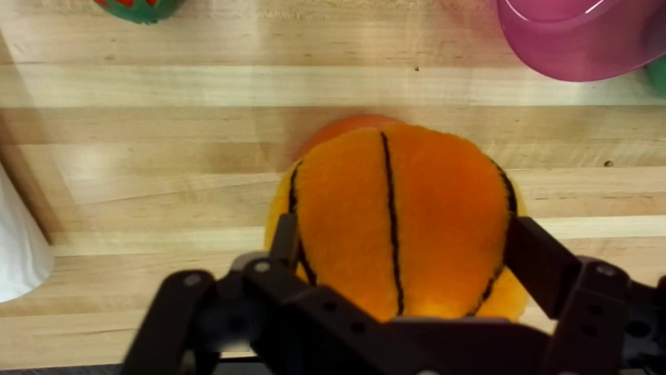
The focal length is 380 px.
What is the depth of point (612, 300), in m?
0.094
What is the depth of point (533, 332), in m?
0.092
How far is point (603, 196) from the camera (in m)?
0.314
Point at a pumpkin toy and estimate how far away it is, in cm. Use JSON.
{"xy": [442, 219], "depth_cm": 15.3}
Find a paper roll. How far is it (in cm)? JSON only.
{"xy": [21, 250], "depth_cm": 26.7}
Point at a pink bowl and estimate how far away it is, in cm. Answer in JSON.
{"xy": [578, 41], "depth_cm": 21.7}
